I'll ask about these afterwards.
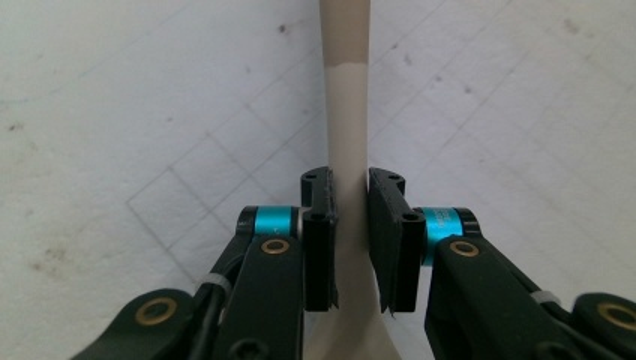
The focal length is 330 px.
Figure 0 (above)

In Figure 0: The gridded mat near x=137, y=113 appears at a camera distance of 13.4 cm.
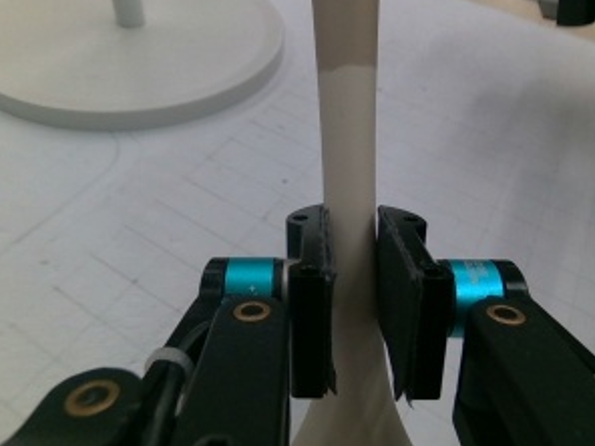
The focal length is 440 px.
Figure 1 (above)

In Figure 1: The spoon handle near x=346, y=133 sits 9.5 cm from the camera.
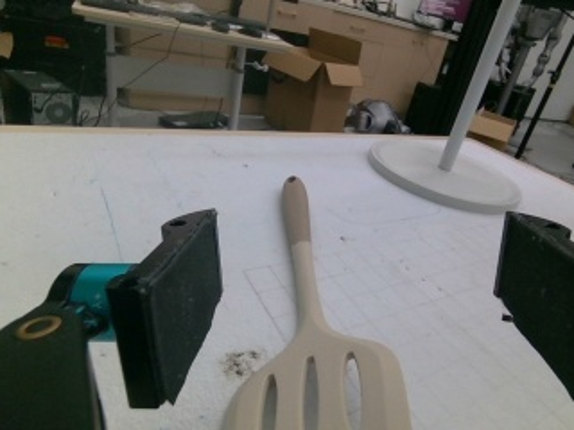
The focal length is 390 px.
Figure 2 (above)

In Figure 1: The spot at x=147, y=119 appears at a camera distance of 24.3 cm.
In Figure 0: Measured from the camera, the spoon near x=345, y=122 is 9.5 cm away.
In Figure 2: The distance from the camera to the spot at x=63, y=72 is 231.7 cm.
